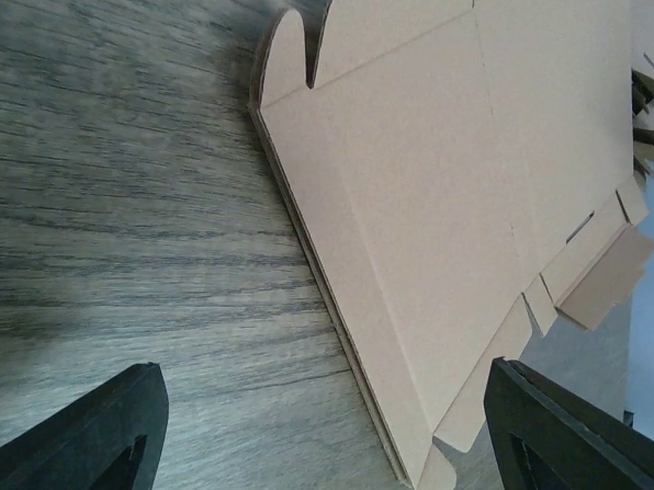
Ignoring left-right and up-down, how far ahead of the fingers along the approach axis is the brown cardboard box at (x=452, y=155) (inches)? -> 6.0
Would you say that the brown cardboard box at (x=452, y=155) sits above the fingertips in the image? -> yes
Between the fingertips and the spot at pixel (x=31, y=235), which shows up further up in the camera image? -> the spot at pixel (x=31, y=235)
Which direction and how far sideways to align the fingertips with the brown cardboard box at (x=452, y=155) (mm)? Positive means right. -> 68
